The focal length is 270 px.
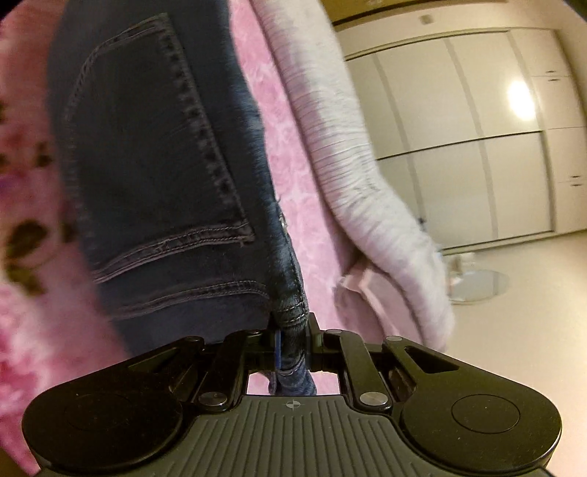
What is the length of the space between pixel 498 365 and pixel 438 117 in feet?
5.194

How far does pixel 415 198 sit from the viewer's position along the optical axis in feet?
5.941

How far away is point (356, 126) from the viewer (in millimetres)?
895

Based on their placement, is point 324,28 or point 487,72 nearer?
point 324,28

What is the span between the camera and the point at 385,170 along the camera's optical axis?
1824 millimetres

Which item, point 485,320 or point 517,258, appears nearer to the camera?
point 485,320

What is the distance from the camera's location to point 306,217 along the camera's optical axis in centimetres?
70.6

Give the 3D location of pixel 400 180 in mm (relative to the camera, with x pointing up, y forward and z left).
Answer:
(514, 1810, -809)

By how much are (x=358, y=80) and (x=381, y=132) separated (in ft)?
1.364

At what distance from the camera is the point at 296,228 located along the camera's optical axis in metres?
0.653

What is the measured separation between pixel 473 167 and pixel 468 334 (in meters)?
1.183

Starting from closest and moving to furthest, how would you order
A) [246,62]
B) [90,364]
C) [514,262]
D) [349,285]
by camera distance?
[90,364] → [246,62] → [349,285] → [514,262]

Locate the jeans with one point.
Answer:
(154,176)

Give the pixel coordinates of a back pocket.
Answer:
[147, 147]

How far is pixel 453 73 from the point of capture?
1328mm

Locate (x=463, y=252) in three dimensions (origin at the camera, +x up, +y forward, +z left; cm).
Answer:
(-0.7, 178.3, -133.5)

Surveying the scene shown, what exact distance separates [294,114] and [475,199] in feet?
5.238

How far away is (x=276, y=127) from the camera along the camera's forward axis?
25.44 inches

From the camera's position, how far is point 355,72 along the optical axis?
1.605m
